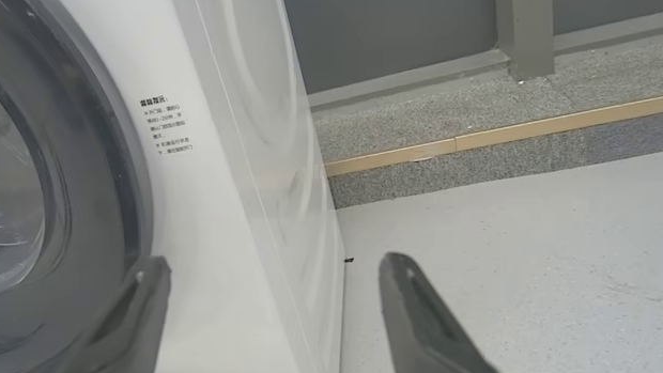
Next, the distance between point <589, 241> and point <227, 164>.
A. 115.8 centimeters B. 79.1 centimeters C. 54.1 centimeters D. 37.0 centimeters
B.
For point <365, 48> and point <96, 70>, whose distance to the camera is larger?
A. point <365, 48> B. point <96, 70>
A.
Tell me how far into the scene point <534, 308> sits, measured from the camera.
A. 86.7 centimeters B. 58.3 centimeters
A.
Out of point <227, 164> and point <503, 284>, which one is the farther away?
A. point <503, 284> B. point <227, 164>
A.
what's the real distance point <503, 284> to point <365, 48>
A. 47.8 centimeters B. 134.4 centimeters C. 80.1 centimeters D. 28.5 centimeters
C.
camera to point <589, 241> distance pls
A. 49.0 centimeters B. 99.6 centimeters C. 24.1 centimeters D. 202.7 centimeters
B.
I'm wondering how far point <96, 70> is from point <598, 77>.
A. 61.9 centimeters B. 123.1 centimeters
B.
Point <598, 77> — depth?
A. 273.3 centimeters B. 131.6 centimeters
B.
